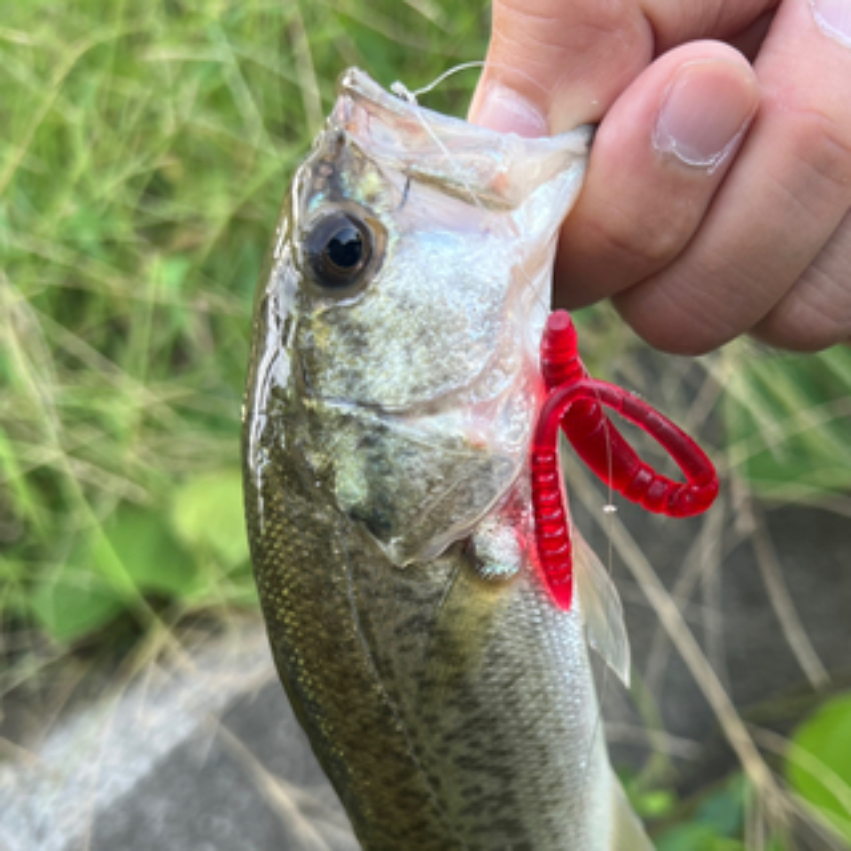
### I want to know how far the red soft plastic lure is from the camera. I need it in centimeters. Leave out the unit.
23.0

